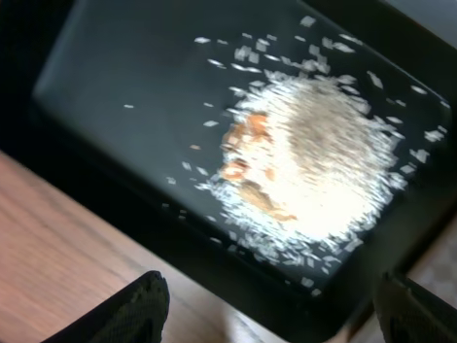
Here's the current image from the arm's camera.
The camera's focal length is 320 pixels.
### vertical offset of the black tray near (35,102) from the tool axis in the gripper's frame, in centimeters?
Up: 2.1 centimeters

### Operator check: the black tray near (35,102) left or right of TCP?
Left

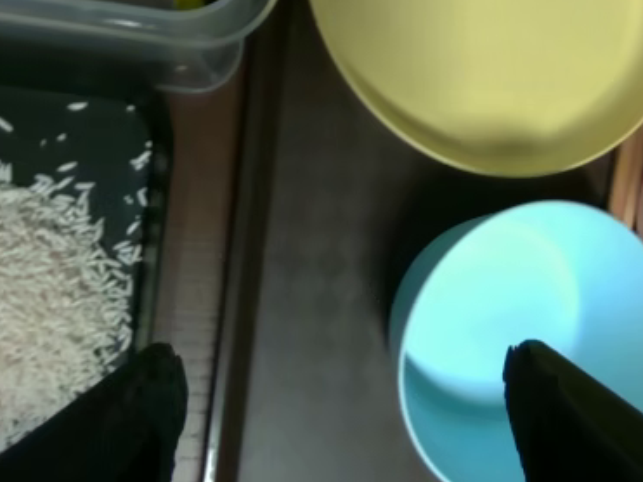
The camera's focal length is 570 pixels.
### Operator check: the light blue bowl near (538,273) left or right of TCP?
Right

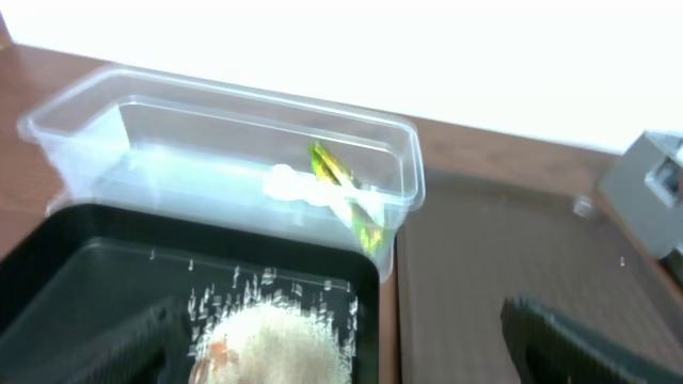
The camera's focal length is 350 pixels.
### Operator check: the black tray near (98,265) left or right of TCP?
Left

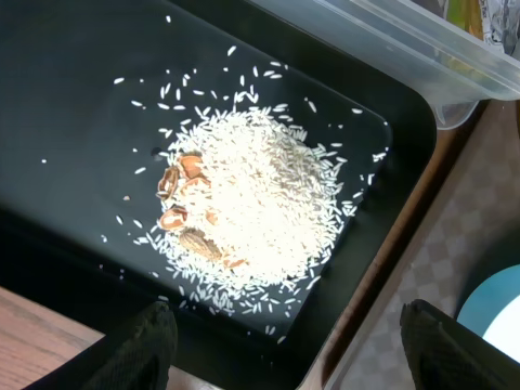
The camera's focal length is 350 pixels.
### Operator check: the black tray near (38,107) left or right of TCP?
Left

